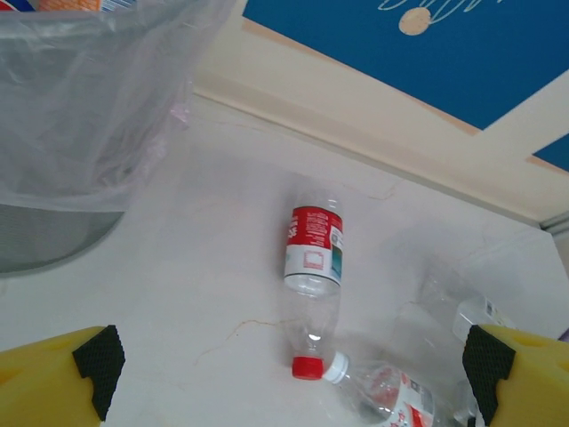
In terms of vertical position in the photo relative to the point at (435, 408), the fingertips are further up.
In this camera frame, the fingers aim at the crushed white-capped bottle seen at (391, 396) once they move down.
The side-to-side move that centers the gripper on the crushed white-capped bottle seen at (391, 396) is 10.8cm to the right.
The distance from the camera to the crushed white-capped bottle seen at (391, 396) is 36.0cm.
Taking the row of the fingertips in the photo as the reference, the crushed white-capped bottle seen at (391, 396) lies below it.
